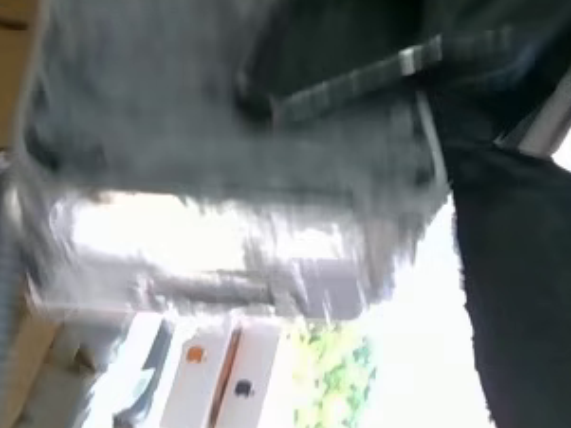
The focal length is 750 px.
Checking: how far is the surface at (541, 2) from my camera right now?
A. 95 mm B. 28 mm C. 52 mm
A
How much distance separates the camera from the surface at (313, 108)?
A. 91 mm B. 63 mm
A
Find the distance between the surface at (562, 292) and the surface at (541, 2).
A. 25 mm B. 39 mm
B
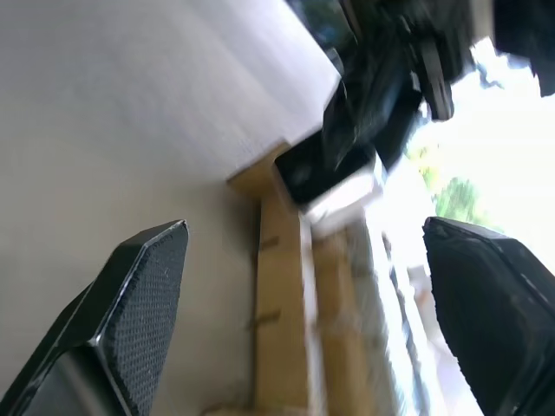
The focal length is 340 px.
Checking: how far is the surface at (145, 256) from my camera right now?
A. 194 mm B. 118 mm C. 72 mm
C
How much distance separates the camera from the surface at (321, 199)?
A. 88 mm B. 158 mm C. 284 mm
B
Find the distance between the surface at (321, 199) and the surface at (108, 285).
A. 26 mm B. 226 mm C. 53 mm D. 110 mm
D
